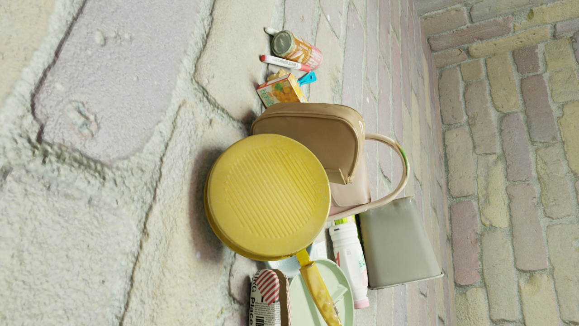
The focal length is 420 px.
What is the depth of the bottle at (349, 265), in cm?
98.7
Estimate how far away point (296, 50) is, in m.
0.911
